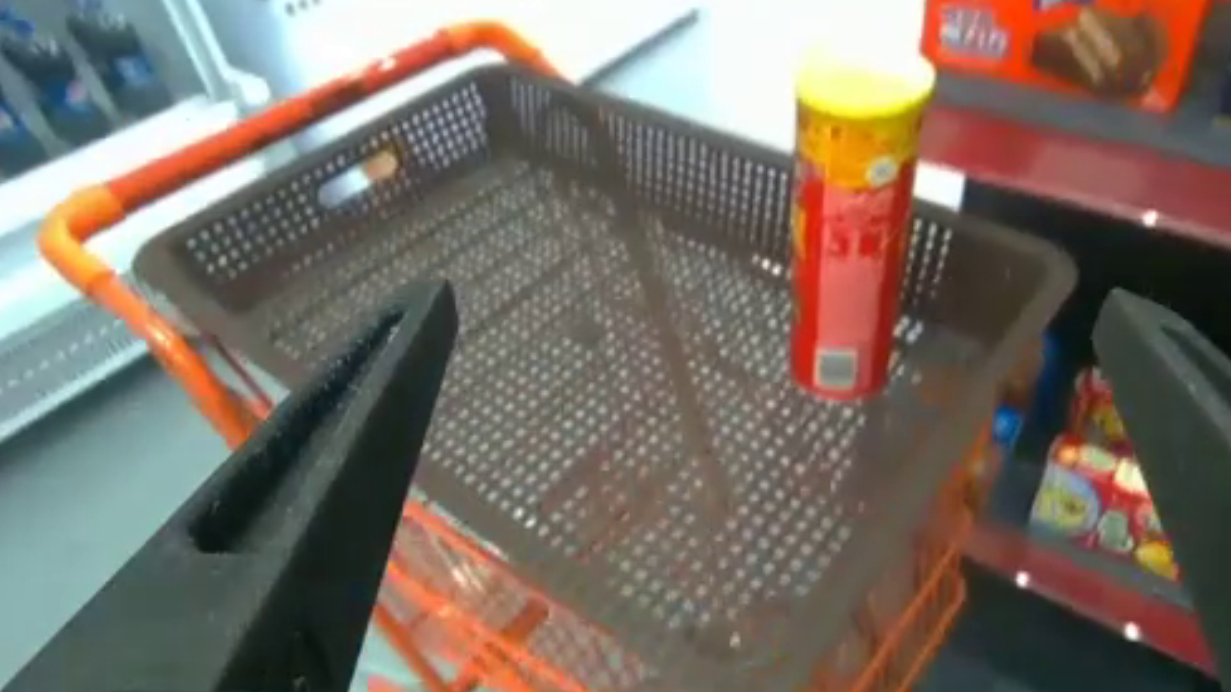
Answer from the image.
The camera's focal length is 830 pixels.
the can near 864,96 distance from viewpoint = 38.0 cm
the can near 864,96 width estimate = 6.3 cm
